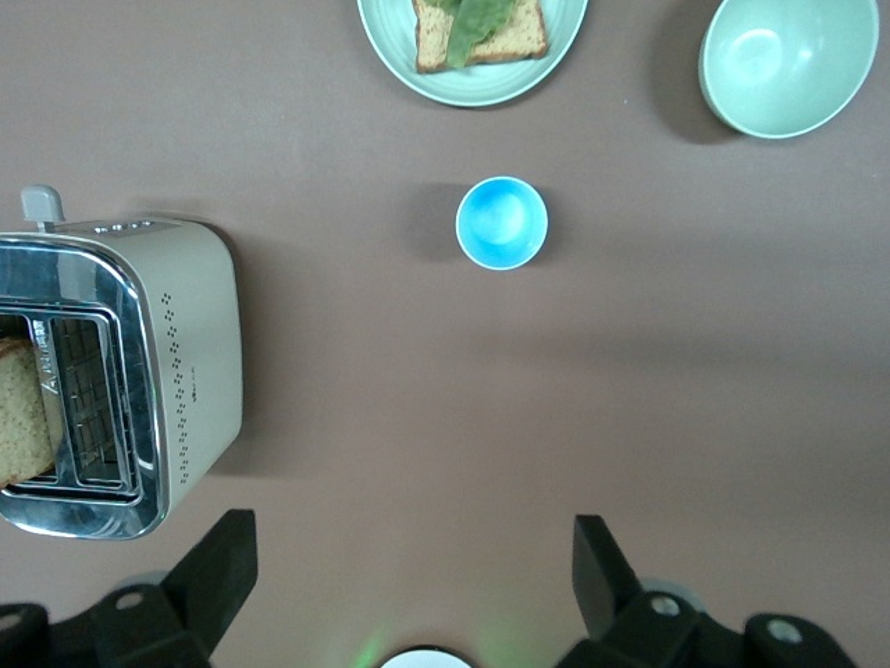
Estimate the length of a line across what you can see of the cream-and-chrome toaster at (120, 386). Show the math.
Actual size ~ 26.6 cm
Opposite edges: (120, 220), (120, 539)
Apparent size = 539 - 220 = 319 px
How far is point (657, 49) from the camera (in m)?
0.481
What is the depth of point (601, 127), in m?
0.502
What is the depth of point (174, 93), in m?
0.504
